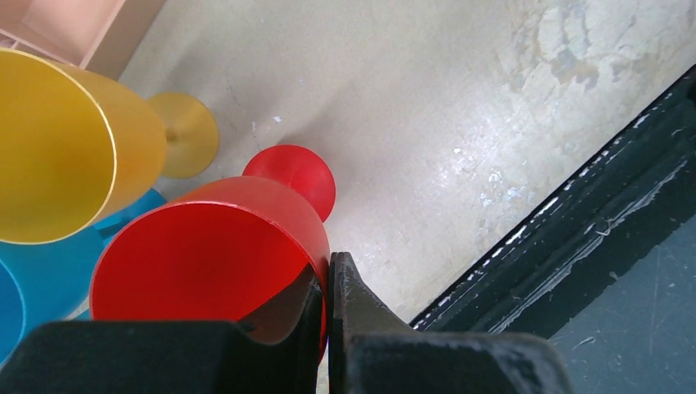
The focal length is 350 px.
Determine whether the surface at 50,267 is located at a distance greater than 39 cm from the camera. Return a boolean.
False
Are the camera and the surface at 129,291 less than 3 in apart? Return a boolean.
False
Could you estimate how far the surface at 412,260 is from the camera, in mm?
Maybe 345 mm.
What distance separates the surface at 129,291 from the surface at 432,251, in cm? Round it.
I'd say 27 cm.
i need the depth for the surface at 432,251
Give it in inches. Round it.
Roughly 14 in from the viewpoint.
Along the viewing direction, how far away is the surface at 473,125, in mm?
Estimated at 323 mm.
